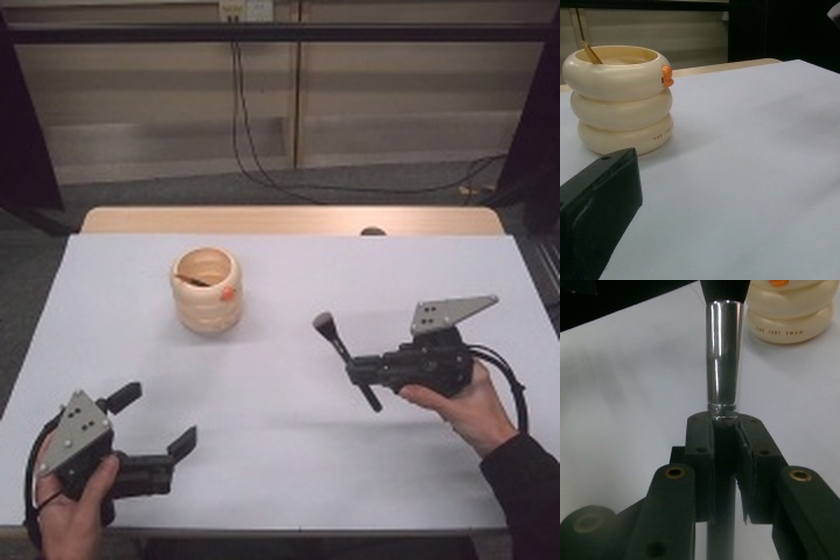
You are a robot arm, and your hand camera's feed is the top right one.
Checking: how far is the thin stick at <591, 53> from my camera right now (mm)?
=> The depth is 235 mm.
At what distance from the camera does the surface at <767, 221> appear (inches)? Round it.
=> That's 8 in.
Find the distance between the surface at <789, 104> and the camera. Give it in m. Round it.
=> About 0.42 m.
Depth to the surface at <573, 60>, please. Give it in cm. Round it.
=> 25 cm, roughly.
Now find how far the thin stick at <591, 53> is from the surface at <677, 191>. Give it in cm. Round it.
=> Around 15 cm.
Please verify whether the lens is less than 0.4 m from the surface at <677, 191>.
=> yep
